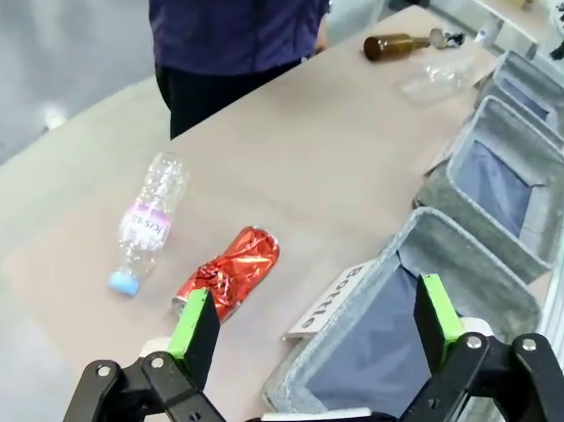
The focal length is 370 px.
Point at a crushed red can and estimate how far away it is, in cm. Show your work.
Position in the image: (235, 271)
Opposite edges: (210, 260), (248, 294)
Apparent size = √((248 − 210)² + (294 − 260)²) = 51 px
Physical size ≈ 5.6 cm
Depth = focal length × physical size / apparent size = 370 × 5.6 / 51 = 40.6 cm
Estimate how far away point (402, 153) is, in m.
0.580
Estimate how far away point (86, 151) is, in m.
1.609
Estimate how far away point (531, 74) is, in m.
0.765
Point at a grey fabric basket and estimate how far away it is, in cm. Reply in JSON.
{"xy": [520, 84], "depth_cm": 79.6}
